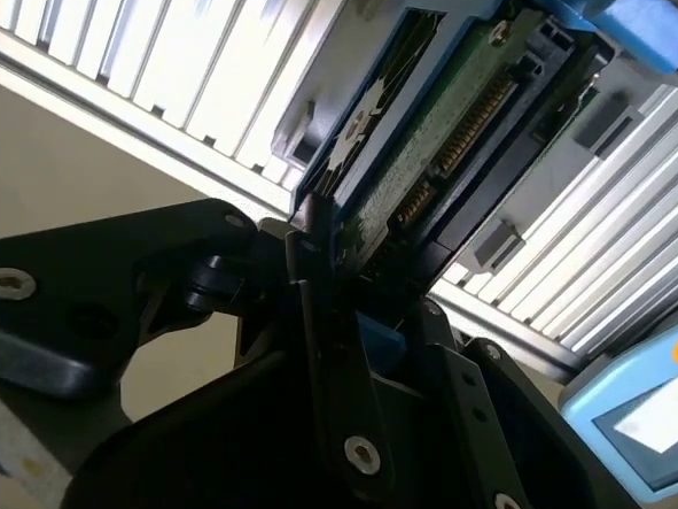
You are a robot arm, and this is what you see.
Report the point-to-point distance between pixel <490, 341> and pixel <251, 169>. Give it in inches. approx. 10.5 inches
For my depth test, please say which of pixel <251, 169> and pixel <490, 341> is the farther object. pixel <251, 169>
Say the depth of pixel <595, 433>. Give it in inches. approx. 17.4 inches
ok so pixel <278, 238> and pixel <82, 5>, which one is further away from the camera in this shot pixel <82, 5>
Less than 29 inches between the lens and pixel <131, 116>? yep
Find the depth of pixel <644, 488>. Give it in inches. approx. 19.1 inches
